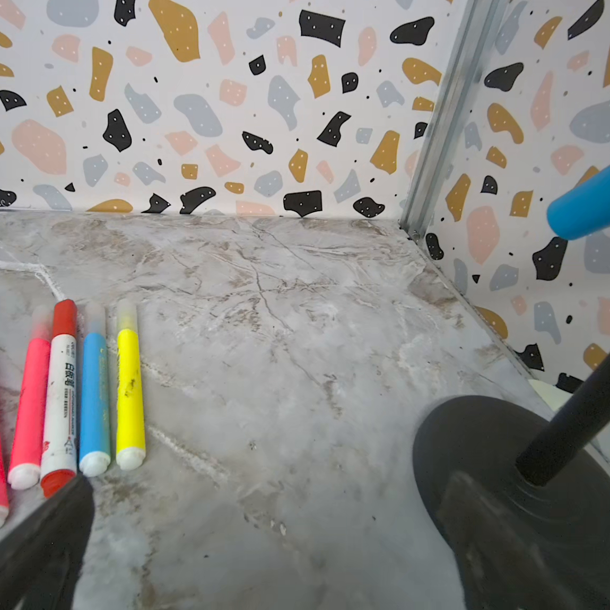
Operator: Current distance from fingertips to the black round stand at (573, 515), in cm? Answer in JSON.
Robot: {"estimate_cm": 19.2}
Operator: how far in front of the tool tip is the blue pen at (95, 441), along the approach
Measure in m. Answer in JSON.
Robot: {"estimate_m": 0.079}
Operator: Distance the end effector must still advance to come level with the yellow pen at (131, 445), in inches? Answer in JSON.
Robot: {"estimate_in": 3.1}
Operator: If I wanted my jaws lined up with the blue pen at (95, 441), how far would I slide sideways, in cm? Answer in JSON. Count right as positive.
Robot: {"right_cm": -9.9}
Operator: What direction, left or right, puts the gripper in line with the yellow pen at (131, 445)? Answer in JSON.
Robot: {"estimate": "left"}
